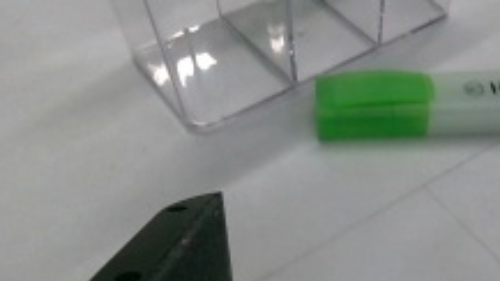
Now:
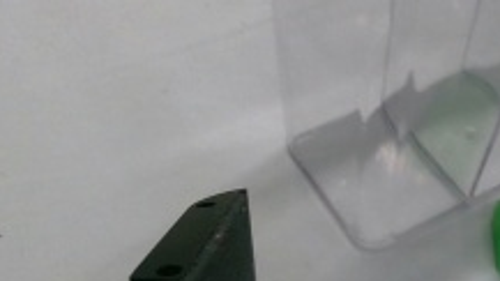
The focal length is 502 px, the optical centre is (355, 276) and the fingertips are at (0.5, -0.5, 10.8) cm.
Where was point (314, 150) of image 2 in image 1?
[157, 59]
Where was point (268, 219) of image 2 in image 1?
[111, 119]
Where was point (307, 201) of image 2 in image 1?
[149, 100]
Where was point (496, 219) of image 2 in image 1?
[317, 96]
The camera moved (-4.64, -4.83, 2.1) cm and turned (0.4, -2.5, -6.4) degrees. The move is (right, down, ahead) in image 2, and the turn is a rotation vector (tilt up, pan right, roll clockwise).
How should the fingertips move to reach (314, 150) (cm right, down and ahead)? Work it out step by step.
Match in image 1: (157, 59)
Lens distortion: small
Corrected for the turn = (157, 59) rotated by (-0.4, 2.5, 6.4) degrees = (207, 47)
Shift in x = 207 - 314 = -107 px
Pixels from centre = 207 - 355 = -148 px
Depth = (focal length * move right - pixels from centre * move ahead) / shift = (502 * (-4.64) - (-148) * 2.1) / (-107) = (-2329.28 - (-310.8)) / (-107) = -2018.48 / (-107) = 18.9 cm
Right of the camera = (x - centre x) * depth / focal length = (314 - 355) * 18.9 / 502 = -1.5 cm
Down from the camera = (y - centre y) * depth / focal length = (150 - 276) * 18.9 / 502 = -4.7 cm
From the fingertips = (right, down, depth) - fingertips = (-1.5, -4.7, 18.9) - (0.5, -0.5, 10.8) = (-2.0, -4.2, 8.1) cm
Between the fingers? no
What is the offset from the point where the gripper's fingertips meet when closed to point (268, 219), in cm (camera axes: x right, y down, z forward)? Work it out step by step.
Match in image 1: (111, 119)
Lens distortion: small
Corrected for the turn = (111, 119) rotated by (-0.4, 2.5, 6.4) degrees = (156, 101)
Shift in y = 101 - 219 = -118 px
Pixels from centre = 101 - 276 = -175 px
Depth = (focal length * move down - pixels from centre * move ahead) / shift = (502 * (-4.83) - (-175) * 2.1) / (-118) = (-2424.66 - (-367.5)) / (-118) = -2057.16 / (-118) = 17.4 cm
Right of the camera = (x - centre x) * depth / focal length = (268 - 355) * 17.4 / 502 = -3.0 cm
Down from the camera = (y - centre y) * depth / focal length = (219 - 276) * 17.4 / 502 = -2.0 cm
From the fingertips = (right, down, depth) - fingertips = (-3.0, -2.0, 17.4) - (0.5, -0.5, 10.8) = (-3.5, -1.5, 6.6) cm
Between the fingers? no
